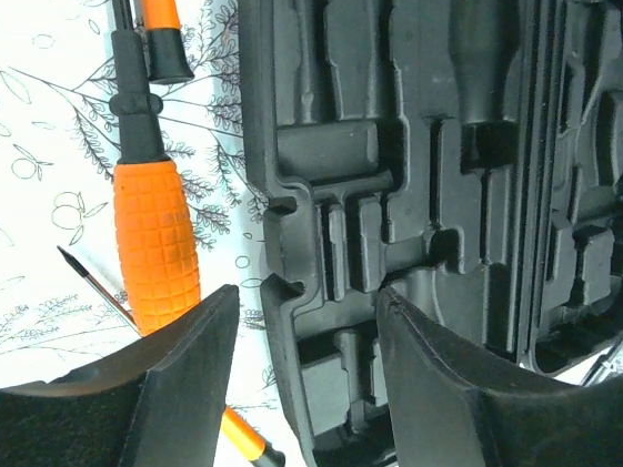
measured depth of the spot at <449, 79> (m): 0.199
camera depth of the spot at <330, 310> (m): 0.191
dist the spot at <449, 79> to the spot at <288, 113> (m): 0.087
